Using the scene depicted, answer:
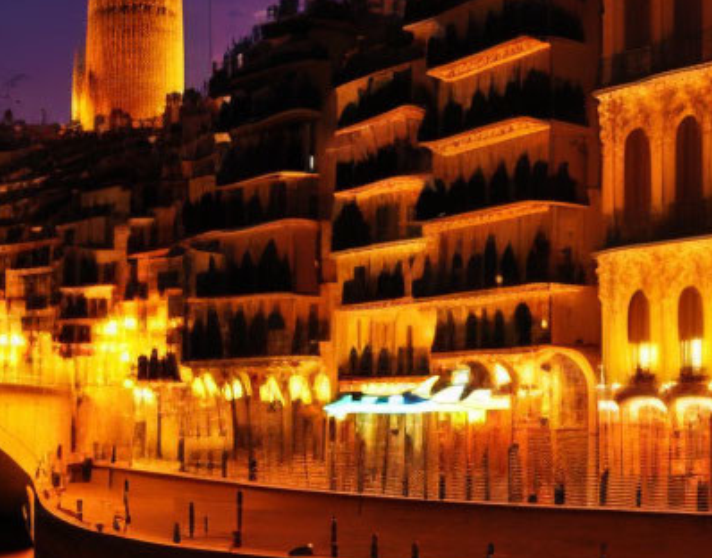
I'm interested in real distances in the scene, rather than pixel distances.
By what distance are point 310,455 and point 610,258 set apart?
21.1 m

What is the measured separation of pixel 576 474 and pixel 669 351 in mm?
4382

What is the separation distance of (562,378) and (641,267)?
8.90 m

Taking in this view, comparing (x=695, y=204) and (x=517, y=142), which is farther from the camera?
(x=517, y=142)

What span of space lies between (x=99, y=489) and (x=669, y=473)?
27.1 metres

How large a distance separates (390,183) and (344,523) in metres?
26.7

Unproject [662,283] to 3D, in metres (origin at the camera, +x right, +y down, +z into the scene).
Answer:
(8.53, 0.12, 56.66)

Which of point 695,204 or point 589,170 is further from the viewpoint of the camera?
point 589,170

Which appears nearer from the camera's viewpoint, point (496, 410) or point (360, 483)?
point (360, 483)

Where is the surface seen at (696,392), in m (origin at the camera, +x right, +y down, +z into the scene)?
(9.09, 3.03, 54.43)

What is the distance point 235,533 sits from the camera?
52254 millimetres

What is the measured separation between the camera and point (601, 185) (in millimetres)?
62518

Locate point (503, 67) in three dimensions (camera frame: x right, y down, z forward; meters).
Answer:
(5.04, -7.24, 69.46)

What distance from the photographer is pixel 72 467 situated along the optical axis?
79146mm

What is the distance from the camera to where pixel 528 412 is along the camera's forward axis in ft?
218

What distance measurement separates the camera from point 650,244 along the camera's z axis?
5650 cm

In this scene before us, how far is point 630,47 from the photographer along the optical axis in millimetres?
59439

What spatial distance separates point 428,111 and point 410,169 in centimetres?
327

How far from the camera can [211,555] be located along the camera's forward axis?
4999 centimetres

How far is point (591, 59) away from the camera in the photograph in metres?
67.9

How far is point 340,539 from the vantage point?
52645 mm
